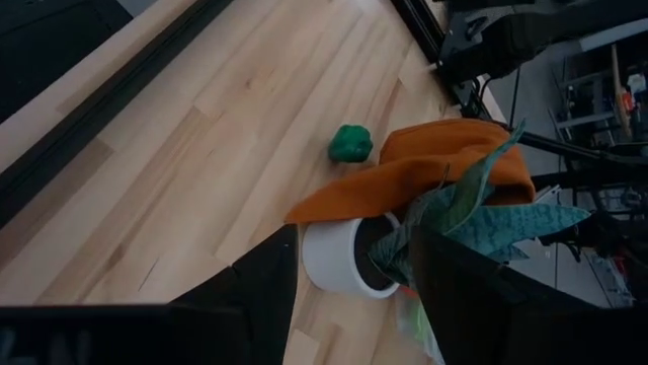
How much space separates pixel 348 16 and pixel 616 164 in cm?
62.3

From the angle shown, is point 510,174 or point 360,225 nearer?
point 510,174

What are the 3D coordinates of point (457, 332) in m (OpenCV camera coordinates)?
(0.031, 0.034, 0.076)

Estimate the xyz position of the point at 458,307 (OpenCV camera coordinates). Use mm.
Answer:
(31, 28, 76)

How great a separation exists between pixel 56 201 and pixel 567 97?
5.88 m

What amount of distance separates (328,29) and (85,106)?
0.31 metres

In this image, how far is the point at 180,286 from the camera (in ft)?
0.88

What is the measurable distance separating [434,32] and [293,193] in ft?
1.49

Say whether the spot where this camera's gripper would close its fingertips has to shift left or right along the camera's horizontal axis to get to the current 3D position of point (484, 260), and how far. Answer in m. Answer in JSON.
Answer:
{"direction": "right", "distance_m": 0.028}

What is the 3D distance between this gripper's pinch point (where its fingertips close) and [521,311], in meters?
0.06

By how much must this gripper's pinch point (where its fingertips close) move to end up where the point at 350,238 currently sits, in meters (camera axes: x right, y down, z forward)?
(0.013, 0.031, 0.203)

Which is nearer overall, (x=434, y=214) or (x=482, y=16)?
(x=434, y=214)

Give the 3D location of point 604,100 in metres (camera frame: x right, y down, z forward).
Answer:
(3.661, -1.111, 4.257)

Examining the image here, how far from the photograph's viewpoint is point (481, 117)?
69.0 cm

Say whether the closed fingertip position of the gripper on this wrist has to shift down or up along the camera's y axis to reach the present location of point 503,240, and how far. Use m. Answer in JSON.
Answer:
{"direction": "down", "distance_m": 0.028}

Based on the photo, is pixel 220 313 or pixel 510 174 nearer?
pixel 220 313

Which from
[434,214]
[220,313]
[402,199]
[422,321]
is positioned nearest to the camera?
[220,313]

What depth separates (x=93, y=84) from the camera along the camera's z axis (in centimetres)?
24.1

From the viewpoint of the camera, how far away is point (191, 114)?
29.5 cm

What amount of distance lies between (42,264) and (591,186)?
0.92 m

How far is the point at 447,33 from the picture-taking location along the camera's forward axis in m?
0.64

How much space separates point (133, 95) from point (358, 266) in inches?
9.68

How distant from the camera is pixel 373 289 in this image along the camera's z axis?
0.32 metres

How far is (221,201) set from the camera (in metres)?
0.30

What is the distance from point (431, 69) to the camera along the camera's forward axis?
0.62m

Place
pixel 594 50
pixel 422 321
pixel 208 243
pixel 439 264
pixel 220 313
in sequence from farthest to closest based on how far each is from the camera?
pixel 594 50, pixel 422 321, pixel 208 243, pixel 439 264, pixel 220 313

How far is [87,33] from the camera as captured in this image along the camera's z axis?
0.51 metres
